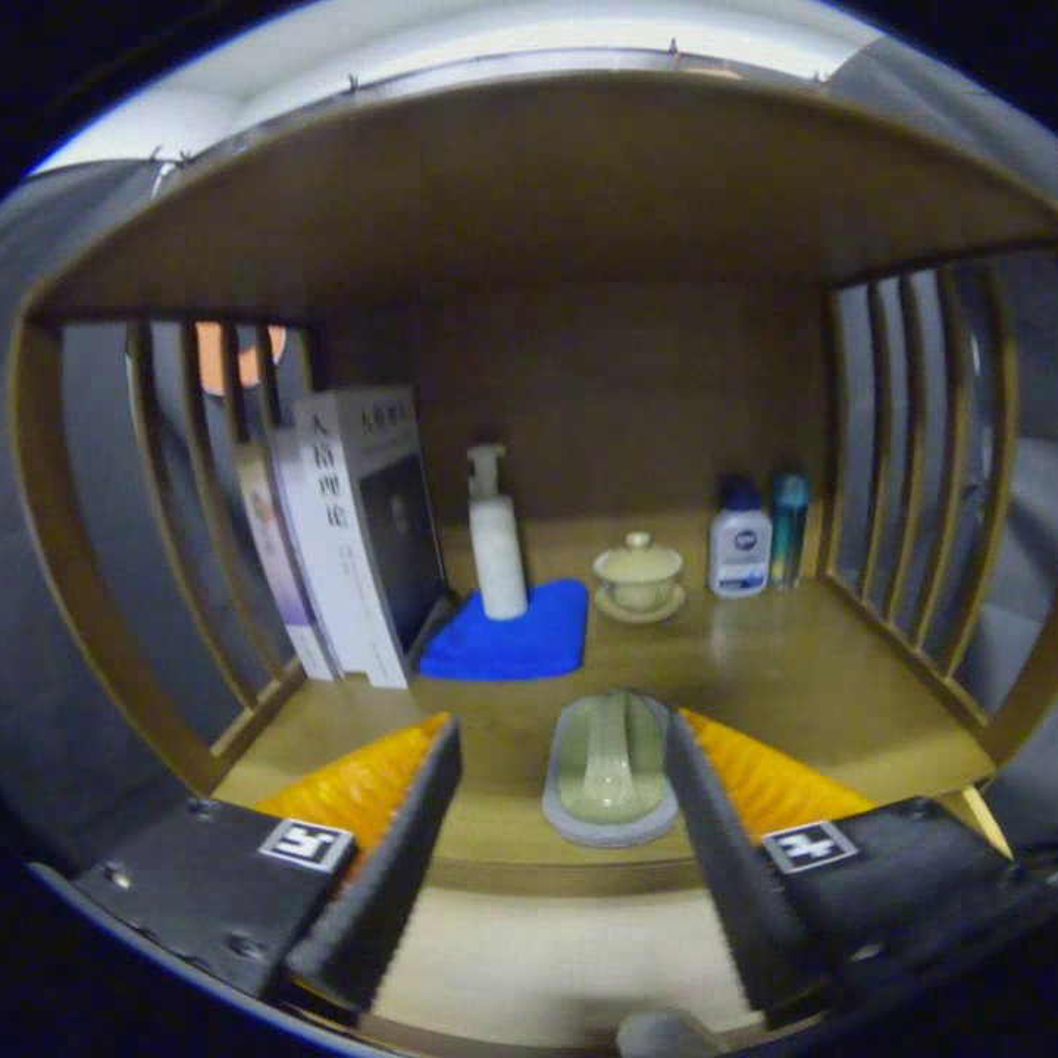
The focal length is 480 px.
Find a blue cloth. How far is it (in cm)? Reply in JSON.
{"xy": [525, 648], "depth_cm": 38.8}
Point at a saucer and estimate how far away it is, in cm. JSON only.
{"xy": [610, 607], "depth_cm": 45.3}
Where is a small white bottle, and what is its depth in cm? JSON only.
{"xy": [741, 526], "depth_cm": 44.1}
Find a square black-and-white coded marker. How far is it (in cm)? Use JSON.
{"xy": [805, 847], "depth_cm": 5.7}
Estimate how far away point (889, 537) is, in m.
0.358
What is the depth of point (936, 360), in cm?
58.4
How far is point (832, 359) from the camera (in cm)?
39.0
